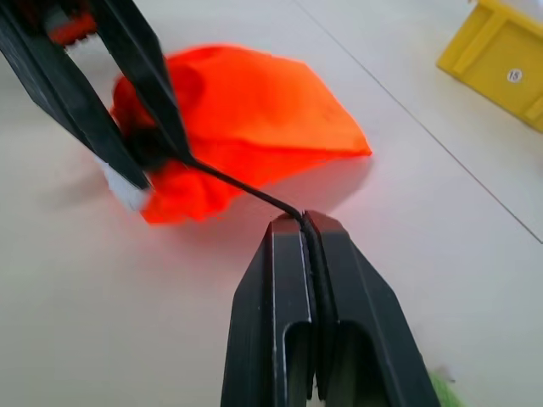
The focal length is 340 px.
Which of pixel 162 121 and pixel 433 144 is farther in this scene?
pixel 433 144

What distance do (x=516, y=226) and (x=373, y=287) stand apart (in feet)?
0.817

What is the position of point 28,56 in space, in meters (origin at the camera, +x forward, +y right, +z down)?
(0.103, -0.074, -0.046)

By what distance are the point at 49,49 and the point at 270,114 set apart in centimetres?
11.1

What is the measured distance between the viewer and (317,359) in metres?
0.063

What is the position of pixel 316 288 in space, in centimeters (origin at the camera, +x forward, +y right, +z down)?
(6.6, 0.9, 1.7)

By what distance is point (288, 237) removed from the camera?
77mm

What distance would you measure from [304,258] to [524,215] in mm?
271

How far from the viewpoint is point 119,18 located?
0.106 metres

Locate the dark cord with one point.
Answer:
(242, 187)

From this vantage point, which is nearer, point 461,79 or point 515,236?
point 515,236

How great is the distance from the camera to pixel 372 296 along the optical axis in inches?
2.48

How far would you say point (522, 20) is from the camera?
1.042 feet

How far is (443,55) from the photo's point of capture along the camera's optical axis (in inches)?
14.70

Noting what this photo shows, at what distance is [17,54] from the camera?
10.7 centimetres

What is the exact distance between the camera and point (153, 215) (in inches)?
5.76

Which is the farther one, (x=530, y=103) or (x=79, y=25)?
(x=530, y=103)
